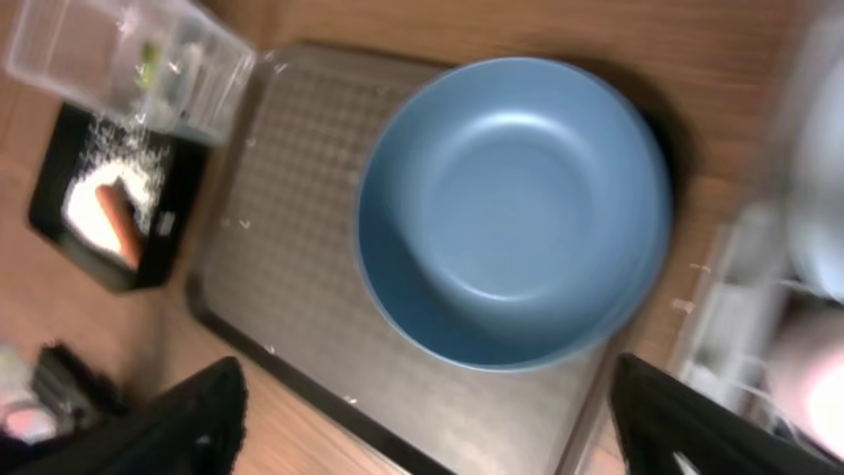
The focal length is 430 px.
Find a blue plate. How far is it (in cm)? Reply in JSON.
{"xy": [514, 205], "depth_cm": 31.4}
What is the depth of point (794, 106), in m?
0.249
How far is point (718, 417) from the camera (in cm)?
6.5
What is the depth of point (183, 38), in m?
0.379
